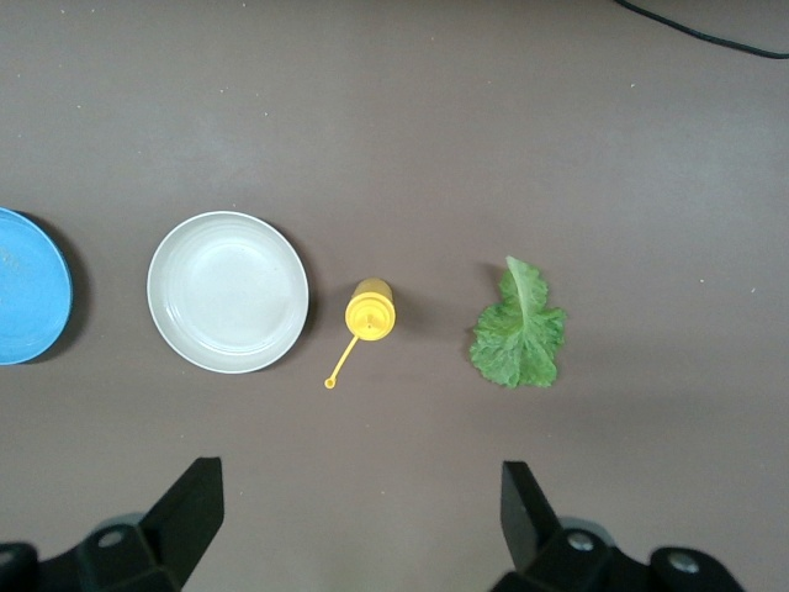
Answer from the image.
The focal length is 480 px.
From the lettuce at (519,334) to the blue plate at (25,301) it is 62.1 cm.
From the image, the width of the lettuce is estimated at 10.6 cm.
